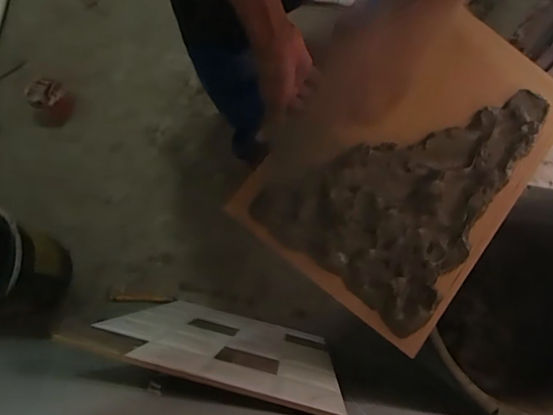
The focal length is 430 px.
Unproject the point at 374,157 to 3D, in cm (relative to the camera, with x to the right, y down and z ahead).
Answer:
(12.5, -6.3, 54.9)

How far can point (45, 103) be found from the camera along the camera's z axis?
0.95 metres

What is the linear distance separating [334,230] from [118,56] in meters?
0.80

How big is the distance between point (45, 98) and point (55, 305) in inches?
17.71

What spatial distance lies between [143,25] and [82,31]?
162mm

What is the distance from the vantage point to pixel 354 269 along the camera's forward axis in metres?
0.54

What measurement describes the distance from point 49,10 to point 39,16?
0.094 ft

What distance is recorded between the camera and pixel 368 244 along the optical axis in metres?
0.54

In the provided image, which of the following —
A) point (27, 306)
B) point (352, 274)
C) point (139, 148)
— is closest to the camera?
point (352, 274)

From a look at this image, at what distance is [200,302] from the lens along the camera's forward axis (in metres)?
0.89

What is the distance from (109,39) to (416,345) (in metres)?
0.98

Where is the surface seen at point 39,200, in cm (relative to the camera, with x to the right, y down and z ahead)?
(-51.8, -1.4, 93.8)

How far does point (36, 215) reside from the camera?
3.035ft

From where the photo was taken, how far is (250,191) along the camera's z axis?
55.6cm

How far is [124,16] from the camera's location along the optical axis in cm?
107.5

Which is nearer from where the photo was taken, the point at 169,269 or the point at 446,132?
the point at 446,132

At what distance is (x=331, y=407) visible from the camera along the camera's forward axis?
41.4 cm

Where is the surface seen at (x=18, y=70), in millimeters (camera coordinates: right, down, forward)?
(-632, -335, 1065)

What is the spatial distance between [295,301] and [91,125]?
0.62 meters

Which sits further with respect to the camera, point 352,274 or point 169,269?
point 169,269

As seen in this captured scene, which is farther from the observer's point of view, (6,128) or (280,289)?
(6,128)

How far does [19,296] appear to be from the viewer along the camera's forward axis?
2.777 feet

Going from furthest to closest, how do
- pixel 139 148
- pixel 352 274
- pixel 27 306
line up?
pixel 139 148
pixel 27 306
pixel 352 274
